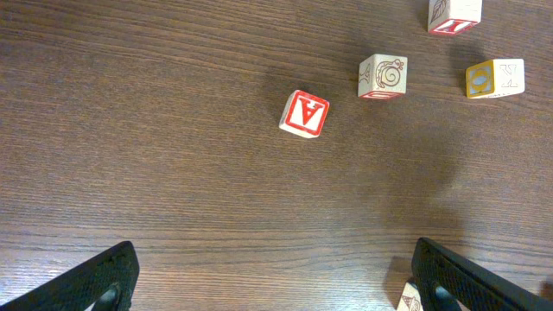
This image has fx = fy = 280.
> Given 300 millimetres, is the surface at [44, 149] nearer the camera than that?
Yes.
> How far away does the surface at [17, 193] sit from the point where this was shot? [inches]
8.8 inches.
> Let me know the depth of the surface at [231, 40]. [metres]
0.247 metres.
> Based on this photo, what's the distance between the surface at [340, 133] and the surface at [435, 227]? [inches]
5.3 inches.
